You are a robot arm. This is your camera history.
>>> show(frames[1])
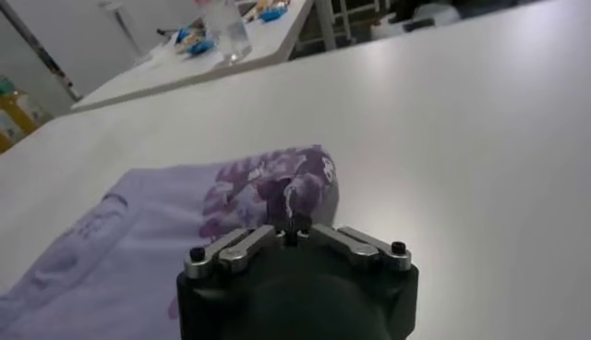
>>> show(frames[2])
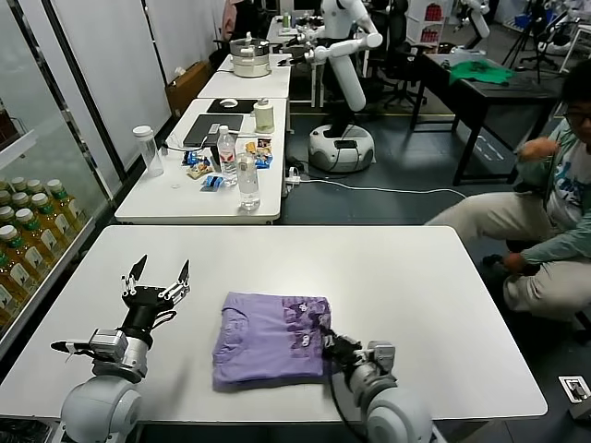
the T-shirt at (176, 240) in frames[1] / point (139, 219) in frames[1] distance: 5.9 cm.
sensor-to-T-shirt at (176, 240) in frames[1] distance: 28.8 cm.
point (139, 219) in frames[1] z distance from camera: 31.7 cm.
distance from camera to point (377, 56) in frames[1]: 47.1 cm.
